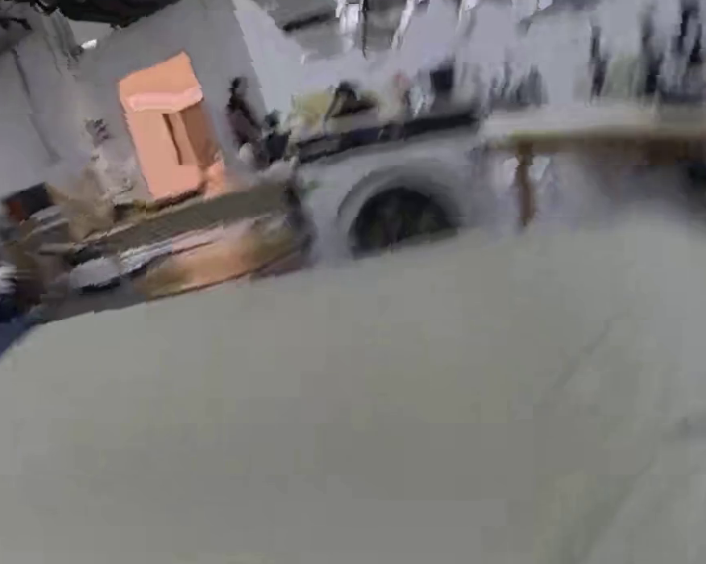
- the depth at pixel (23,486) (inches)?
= 15.4
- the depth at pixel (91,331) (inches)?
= 35.8
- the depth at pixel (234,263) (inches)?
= 72.9
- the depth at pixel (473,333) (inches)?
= 27.2
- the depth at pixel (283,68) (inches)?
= 289.1
